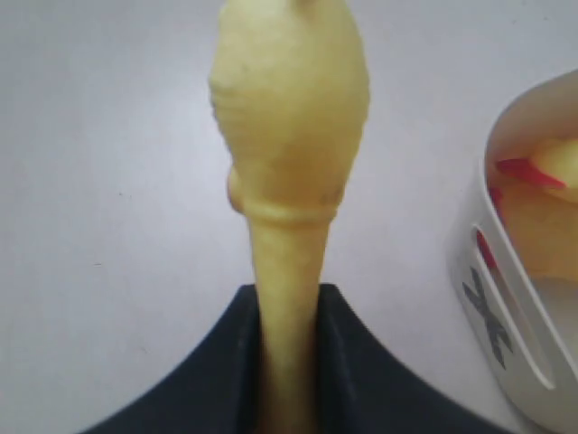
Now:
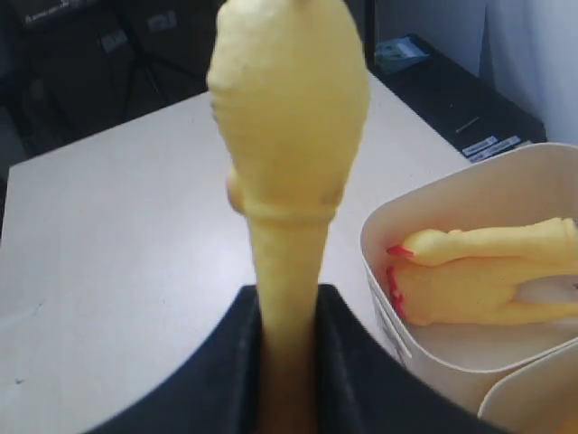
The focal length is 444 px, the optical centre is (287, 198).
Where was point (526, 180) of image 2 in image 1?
out of view
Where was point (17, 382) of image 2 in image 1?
out of view
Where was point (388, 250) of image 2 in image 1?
[503, 167]
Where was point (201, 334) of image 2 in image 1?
[180, 251]
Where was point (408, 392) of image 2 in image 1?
on the gripper
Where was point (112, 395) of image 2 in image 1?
[51, 329]
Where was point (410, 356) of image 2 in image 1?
[551, 389]
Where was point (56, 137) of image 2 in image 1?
out of view
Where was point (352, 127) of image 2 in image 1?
moved
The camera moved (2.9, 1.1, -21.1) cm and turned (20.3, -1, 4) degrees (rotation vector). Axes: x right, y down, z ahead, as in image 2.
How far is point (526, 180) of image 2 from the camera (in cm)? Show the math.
Same point in image 1: out of view, so can't triangulate
Depth ≈ 46.8 cm
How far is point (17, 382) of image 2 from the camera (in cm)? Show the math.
Same point in image 1: out of view, so can't triangulate
Depth ≈ 55.2 cm
